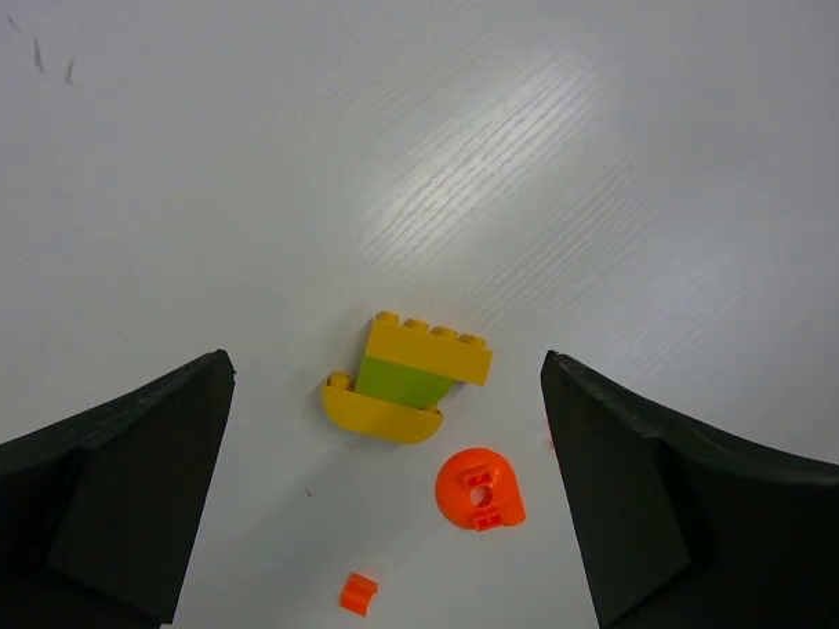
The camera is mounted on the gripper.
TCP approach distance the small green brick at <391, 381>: 6.3 cm
